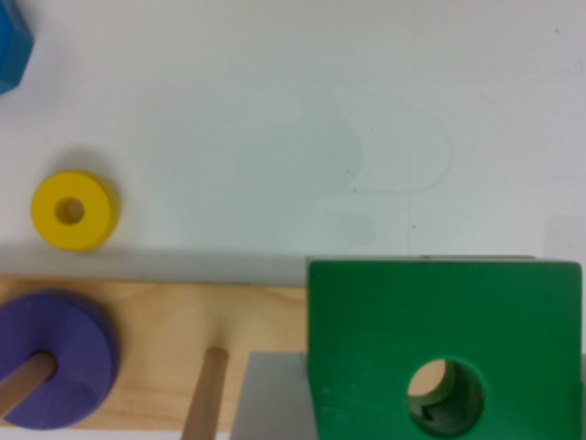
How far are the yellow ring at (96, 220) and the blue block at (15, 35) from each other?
The distance is about 0.110 m.
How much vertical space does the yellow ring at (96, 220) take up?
Its top is 0.018 m up.
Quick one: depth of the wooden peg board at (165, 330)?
It's 0.326 m away.
